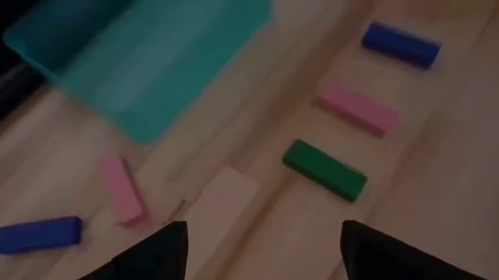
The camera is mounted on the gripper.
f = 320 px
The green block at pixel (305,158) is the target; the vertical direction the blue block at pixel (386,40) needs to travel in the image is down.
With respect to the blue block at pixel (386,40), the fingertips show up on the left side of the frame.
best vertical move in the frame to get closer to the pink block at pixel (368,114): up
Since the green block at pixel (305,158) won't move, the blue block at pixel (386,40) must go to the left in the image to meet it.
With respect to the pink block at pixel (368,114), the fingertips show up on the left side of the frame.
